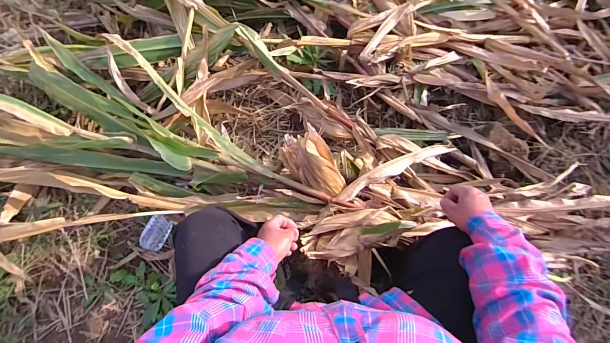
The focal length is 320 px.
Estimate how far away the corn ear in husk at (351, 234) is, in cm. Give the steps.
Opposite edges: (305, 254), (413, 222)
Actual size ~ 23.2 cm
Size in pixels = sqrt((413 - 305)**2 + (254 - 222)**2) = 113 px
Distance = focal length * actual size / size in pixels = 320 * 23.2 / 113 = 65.7 cm
